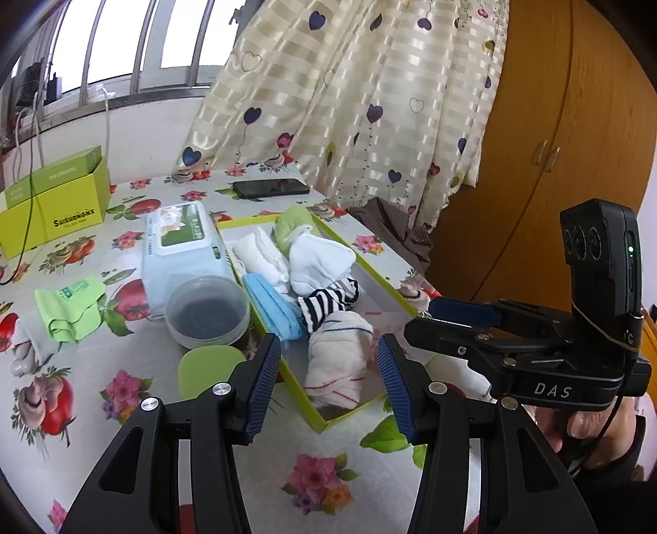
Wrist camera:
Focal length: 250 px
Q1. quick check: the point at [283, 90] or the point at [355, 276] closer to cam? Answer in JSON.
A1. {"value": "point at [355, 276]"}

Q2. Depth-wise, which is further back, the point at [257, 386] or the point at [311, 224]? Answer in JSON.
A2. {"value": "point at [311, 224]"}

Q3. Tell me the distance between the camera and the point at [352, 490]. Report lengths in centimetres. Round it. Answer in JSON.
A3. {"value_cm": 14}

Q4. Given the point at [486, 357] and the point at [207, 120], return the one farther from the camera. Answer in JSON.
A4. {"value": "point at [207, 120]"}

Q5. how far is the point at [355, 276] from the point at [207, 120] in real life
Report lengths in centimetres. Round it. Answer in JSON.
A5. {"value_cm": 48}

